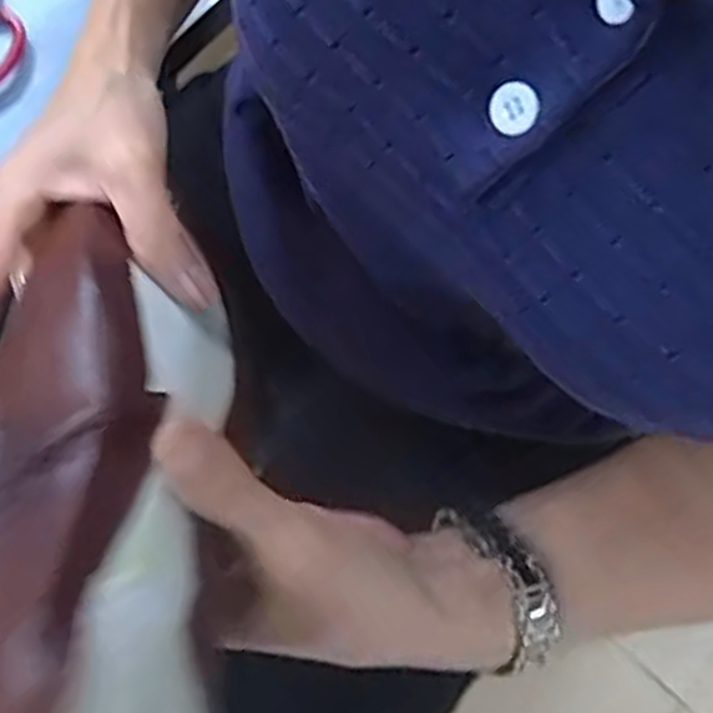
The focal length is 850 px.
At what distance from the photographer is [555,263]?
0.23 metres

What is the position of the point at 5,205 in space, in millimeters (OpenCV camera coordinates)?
(-131, -56, 296)

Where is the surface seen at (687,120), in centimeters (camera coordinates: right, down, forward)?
(7.2, -5.4, 20.5)

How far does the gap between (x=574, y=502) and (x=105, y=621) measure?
195mm

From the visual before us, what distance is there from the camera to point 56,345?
0.935ft

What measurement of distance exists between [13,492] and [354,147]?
0.14 metres

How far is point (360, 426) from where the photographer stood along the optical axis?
26.70 inches

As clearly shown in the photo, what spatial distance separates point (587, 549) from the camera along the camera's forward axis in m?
0.34

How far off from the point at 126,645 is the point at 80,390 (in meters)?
0.08

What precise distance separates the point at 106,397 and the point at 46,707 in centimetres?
9.8

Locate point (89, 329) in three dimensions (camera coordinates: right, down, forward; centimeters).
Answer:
(-9.2, -0.9, 28.4)

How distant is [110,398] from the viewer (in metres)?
0.27

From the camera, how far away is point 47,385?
27.7 centimetres

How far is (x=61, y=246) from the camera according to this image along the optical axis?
1.000 feet

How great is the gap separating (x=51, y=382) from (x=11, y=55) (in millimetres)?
309

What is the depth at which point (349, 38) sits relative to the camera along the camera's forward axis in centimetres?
22.0

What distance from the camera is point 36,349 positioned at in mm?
285

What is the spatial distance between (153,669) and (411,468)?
467 millimetres
